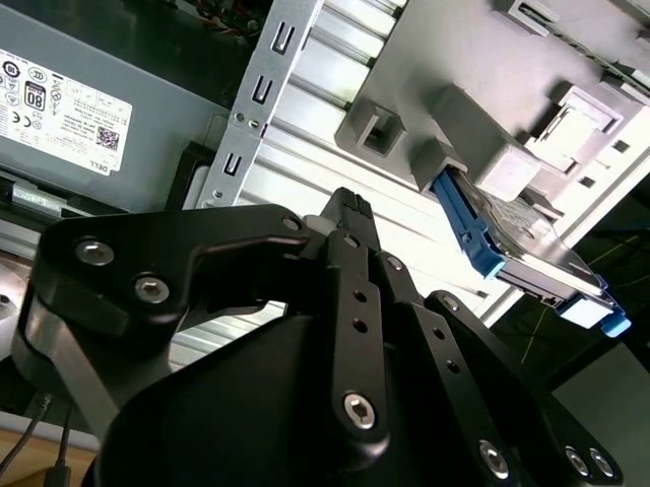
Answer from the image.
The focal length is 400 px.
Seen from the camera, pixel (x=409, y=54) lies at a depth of 12.4 inches.
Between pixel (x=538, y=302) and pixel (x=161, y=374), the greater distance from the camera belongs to pixel (x=538, y=302).
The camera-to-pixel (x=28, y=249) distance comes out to 16.9 inches.
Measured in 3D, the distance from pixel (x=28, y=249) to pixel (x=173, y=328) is 18.1 inches.
